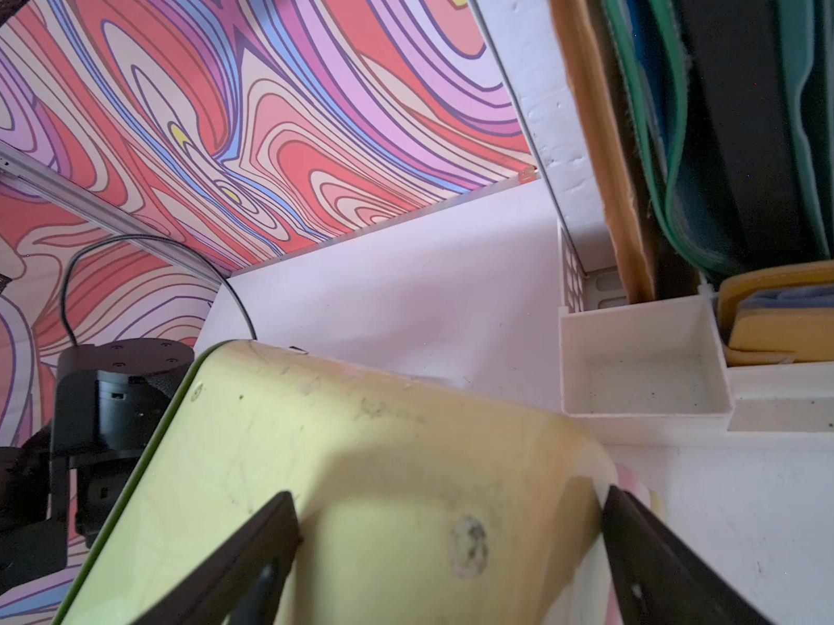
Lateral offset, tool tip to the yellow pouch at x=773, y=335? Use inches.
Right by 6.1 in
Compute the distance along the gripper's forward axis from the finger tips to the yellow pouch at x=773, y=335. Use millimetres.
89 mm
